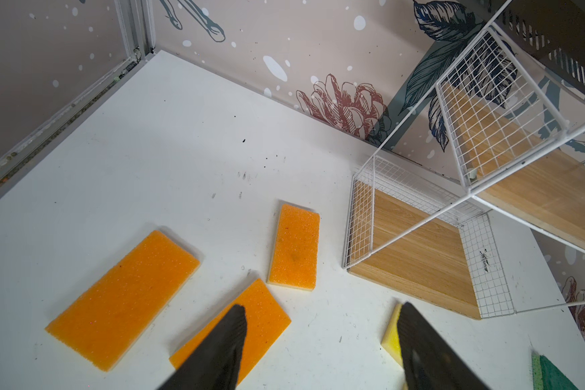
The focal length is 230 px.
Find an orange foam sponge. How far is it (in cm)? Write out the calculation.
Pixel: (103, 321)
Edges: (101, 278), (151, 320)
Apparent size = √((151 - 101)² + (320 - 278)²) = 65 px
Physical size ≈ 6.7 cm
Depth = focal length × physical size / apparent size = 230 × 6.7 / 65 = 23.7 cm
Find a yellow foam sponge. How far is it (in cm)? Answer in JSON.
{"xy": [390, 343], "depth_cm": 33.7}
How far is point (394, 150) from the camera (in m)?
0.662
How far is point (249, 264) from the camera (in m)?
0.327
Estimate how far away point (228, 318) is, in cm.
8.2
